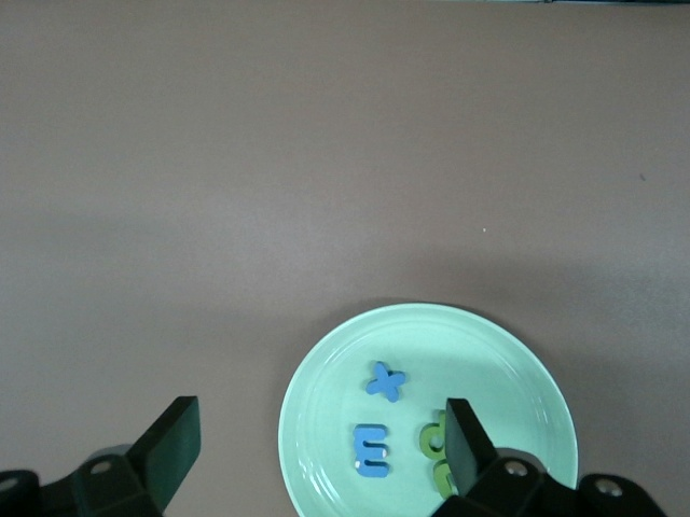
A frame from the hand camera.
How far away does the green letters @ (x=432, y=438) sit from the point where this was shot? 11.9 inches, roughly.
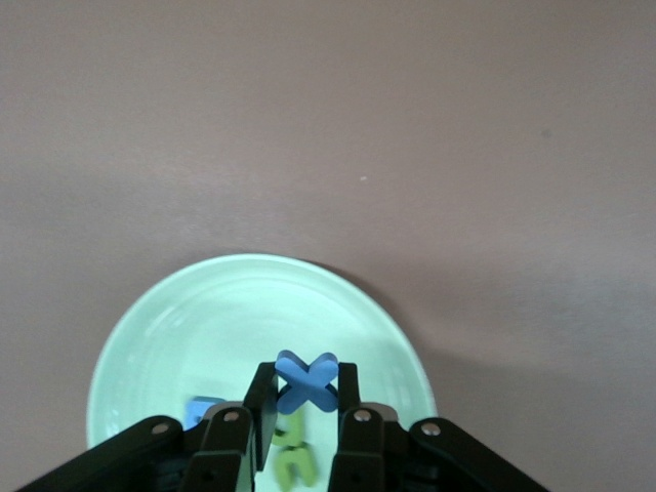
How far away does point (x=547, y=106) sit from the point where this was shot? 9.1 inches, roughly.
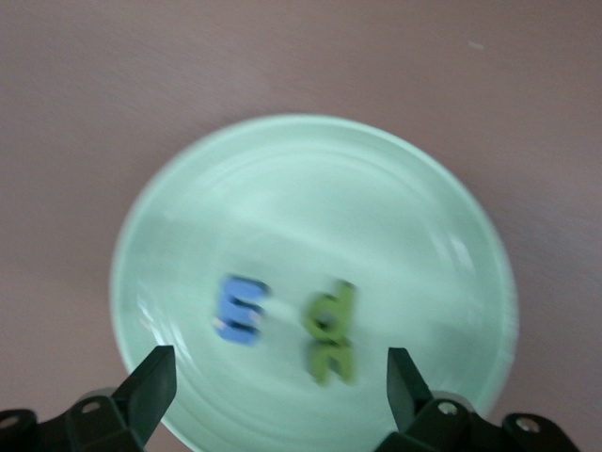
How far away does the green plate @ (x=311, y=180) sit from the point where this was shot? 7.4 inches, roughly.
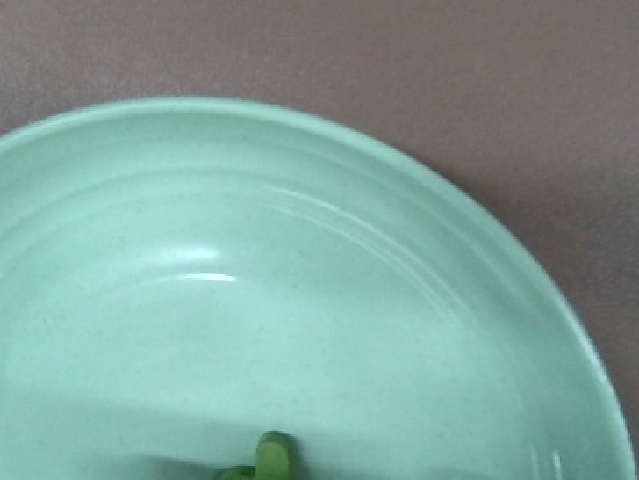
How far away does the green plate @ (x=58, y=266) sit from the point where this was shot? 6.6 inches, roughly.
